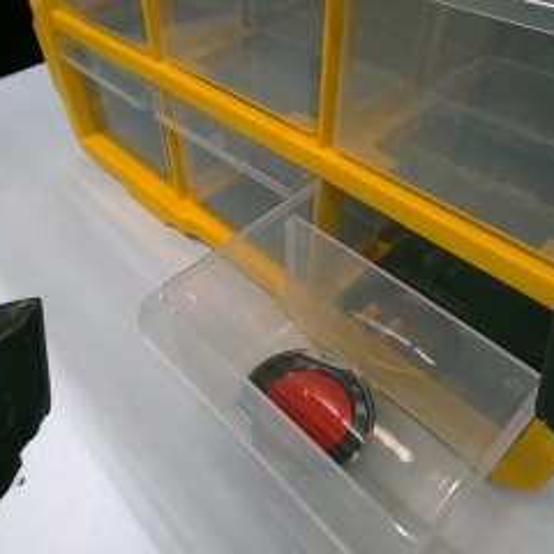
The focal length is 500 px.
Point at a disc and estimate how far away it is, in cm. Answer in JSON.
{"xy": [315, 407], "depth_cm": 22.4}
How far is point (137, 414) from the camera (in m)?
0.264
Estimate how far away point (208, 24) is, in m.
0.232
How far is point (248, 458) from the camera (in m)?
0.244
